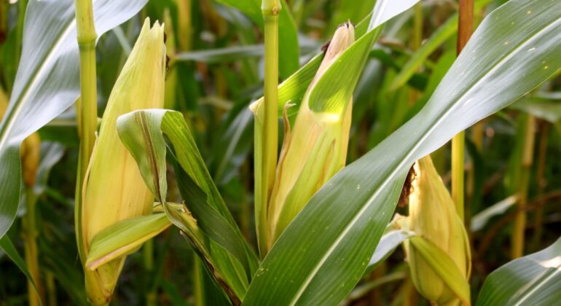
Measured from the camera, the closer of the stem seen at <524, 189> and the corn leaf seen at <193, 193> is the corn leaf.
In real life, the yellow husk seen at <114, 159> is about 257 mm long.
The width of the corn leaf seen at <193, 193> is 49 mm.
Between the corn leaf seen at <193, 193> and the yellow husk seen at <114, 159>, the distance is 77 mm.
